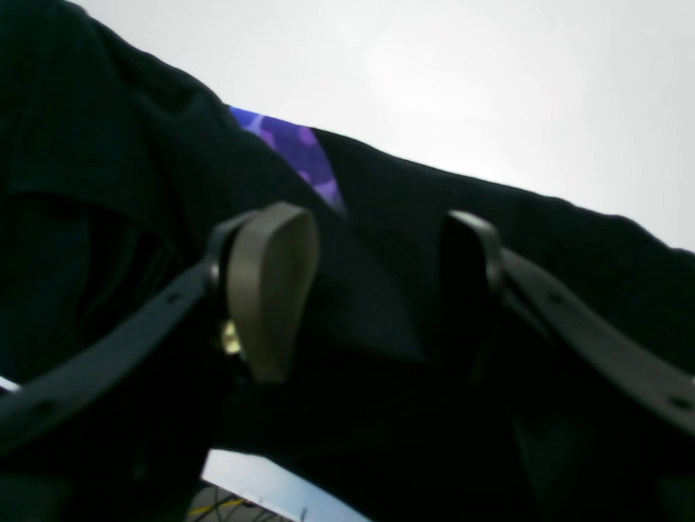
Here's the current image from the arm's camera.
(1) Report the depth value at the spot at [580, 159]. Measure in mm.
Solution: Approximately 230 mm
(2) Is the separation between the spot at [590, 177] and the camera under 400 mm?
Solution: Yes
(3) Guess how far the spot at [604, 157] is from the lens. Measure in mm.
Solution: Approximately 227 mm
(4) Checking: how far is the spot at [547, 166] from my camera right now, in mm?
Solution: Approximately 233 mm
(5) What depth would a depth sensor at the camera report for the spot at [684, 180], in mm?
Solution: Approximately 218 mm
(6) how far between the spot at [590, 177] and the spot at [547, 166]
Measure in mm.
Solution: Approximately 25 mm
(7) How far is the spot at [684, 180] located from the spot at [604, 157], in mm?
Solution: Approximately 46 mm
